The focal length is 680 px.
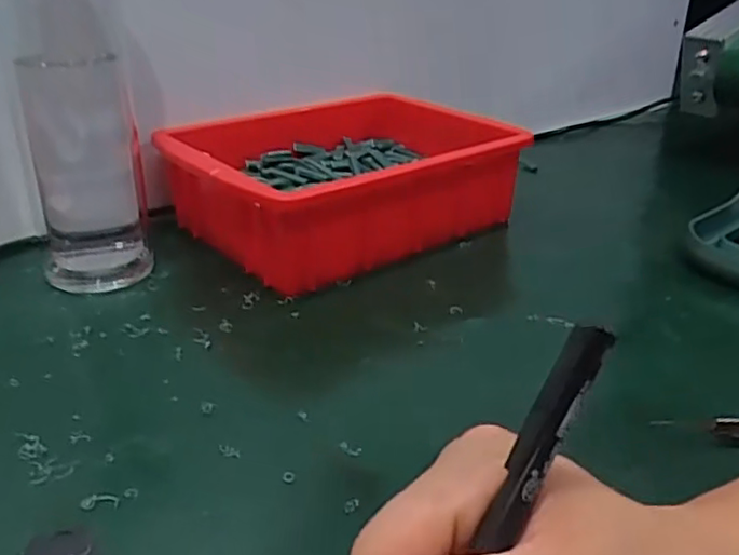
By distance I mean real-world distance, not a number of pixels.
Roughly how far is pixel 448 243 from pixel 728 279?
192 mm

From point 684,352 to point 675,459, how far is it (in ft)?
0.30

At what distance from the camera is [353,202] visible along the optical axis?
0.43 meters

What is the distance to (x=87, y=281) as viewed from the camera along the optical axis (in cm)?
44.2

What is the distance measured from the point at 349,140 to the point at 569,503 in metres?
0.47

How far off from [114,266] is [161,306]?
0.206 ft

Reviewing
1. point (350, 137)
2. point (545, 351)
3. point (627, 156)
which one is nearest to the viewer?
point (545, 351)

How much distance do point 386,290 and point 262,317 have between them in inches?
3.30

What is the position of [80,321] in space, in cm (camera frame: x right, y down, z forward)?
(-16.9, 2.5, 39.7)

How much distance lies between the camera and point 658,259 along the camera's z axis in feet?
1.64

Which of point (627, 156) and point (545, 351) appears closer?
point (545, 351)

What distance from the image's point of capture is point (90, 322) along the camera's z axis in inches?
15.66

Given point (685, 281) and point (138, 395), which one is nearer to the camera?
point (138, 395)

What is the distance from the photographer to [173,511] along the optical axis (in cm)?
27.3

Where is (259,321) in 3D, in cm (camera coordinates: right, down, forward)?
(-6.6, 2.6, 41.0)

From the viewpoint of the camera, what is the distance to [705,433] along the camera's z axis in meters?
0.32

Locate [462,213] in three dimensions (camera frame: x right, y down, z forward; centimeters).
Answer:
(7.0, -4.8, 51.2)

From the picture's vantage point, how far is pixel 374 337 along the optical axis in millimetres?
399

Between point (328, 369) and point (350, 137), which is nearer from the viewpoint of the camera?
point (328, 369)

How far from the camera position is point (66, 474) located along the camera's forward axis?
0.29m

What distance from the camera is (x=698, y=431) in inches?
12.40

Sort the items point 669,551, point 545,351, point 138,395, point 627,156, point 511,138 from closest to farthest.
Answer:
point 669,551, point 138,395, point 545,351, point 511,138, point 627,156

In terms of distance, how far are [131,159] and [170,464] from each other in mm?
234
